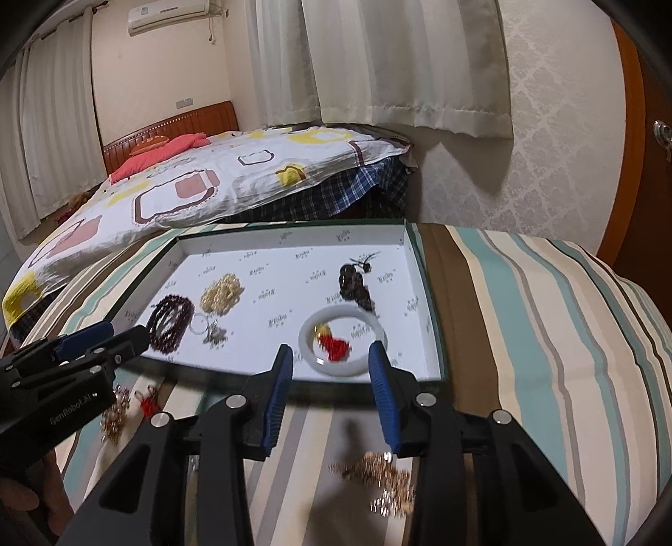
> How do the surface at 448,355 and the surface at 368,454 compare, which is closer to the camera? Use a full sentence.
Looking at the surface at 448,355 and the surface at 368,454, what sits nearer the lens is the surface at 368,454.
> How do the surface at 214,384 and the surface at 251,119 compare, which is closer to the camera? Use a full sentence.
Looking at the surface at 214,384 and the surface at 251,119, what sits nearer the lens is the surface at 214,384.
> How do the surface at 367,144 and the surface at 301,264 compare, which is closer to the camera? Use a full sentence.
Looking at the surface at 367,144 and the surface at 301,264, what sits nearer the lens is the surface at 301,264.
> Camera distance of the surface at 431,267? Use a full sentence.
Along the camera's viewing axis, the surface at 431,267 is 27.8 centimetres out.
